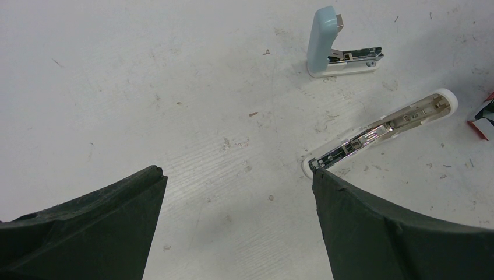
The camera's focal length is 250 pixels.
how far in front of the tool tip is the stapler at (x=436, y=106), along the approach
10.2 centimeters
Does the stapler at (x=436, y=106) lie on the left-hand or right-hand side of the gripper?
right
